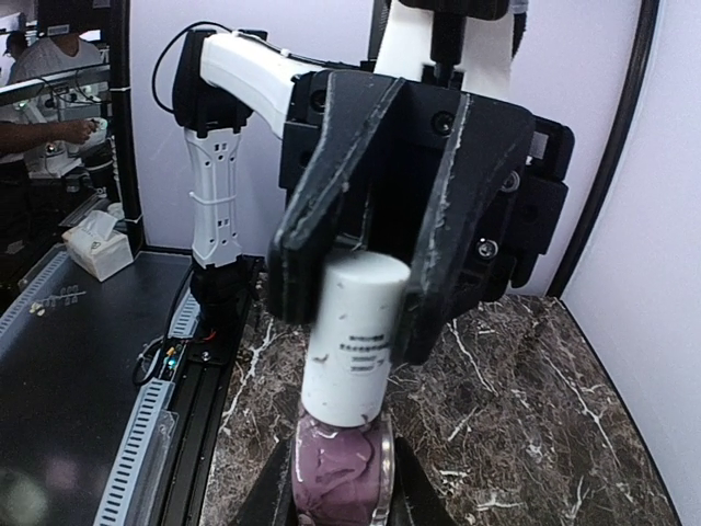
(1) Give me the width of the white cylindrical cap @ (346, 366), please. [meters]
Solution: 0.014 m.
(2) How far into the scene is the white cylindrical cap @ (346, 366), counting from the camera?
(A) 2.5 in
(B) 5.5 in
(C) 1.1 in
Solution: A
